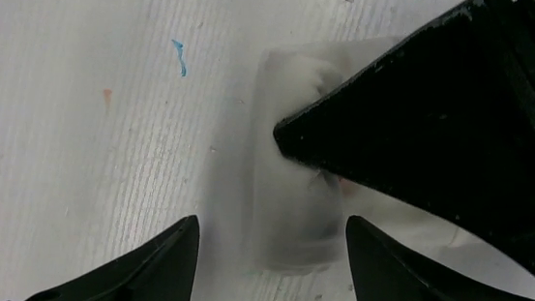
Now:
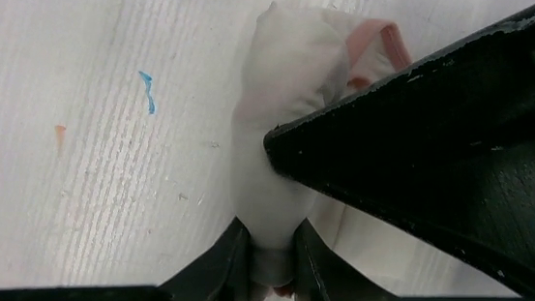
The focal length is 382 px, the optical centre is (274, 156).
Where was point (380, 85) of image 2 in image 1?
moved
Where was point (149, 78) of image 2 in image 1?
[181, 45]
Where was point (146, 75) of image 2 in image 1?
[178, 42]
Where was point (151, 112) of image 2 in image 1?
[183, 75]
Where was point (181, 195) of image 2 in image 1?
[211, 148]
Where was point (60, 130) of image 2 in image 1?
[107, 93]
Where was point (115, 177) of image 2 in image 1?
[154, 133]
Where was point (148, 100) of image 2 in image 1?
[180, 64]
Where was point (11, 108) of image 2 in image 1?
[66, 77]
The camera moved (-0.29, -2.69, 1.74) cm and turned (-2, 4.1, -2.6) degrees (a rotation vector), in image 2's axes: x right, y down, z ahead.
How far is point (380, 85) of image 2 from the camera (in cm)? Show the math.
Match in image 1: it moved, so can't triangulate
Depth by eye ~ 9.8 cm
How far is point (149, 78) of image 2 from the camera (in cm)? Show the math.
Match in image 1: (181, 45)
Lens distortion: small
With the camera's turn undone = (181, 45) rotated by (2, -4.1, 2.6) degrees = (156, 23)
Parallax in y = 23 - 78 = -55 px
Pixels from centre = 23 - 156 = -133 px
Depth = (focal length * move down - pixels from centre * move ahead) / parallax = (382 * (-2.69) - (-133) * 1.74) / (-55) = (-1027.58 - (-231.42)) / (-55) = -796.16 / (-55) = 14.5 cm
